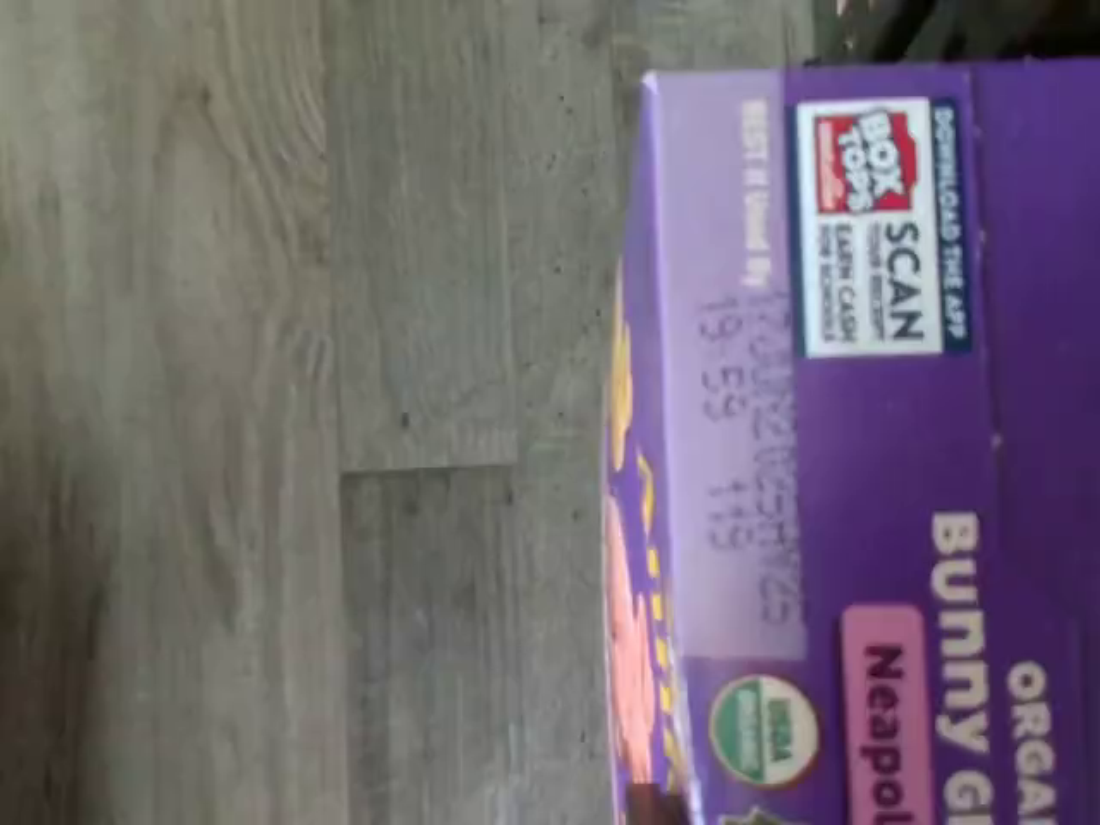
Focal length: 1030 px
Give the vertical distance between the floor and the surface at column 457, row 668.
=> approx. 0.0 cm
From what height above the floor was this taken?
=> approx. 49.2 cm
